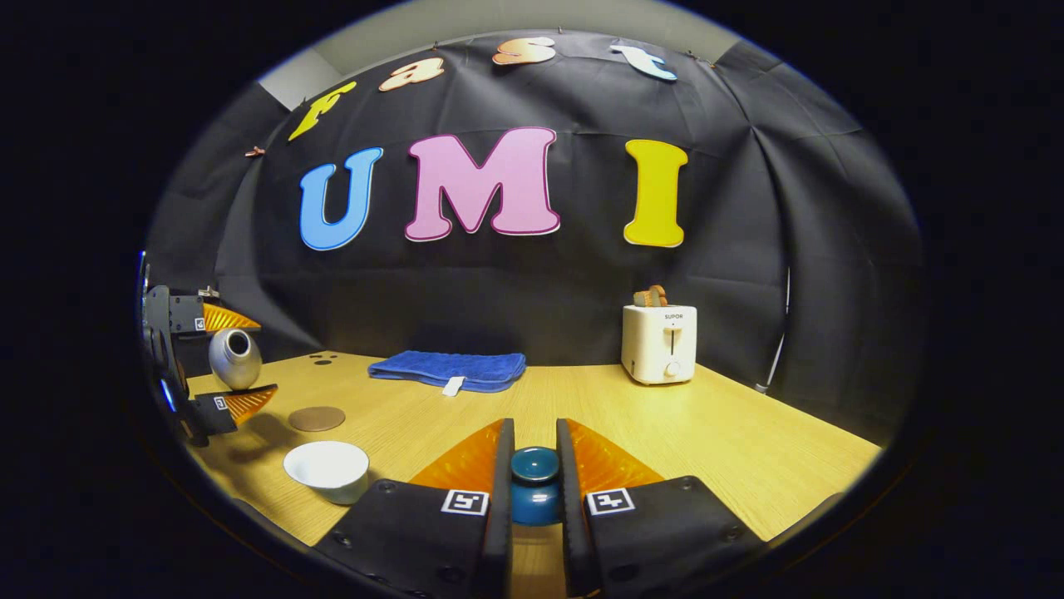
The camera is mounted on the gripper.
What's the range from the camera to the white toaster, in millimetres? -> 457
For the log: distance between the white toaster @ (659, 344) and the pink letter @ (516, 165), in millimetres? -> 552
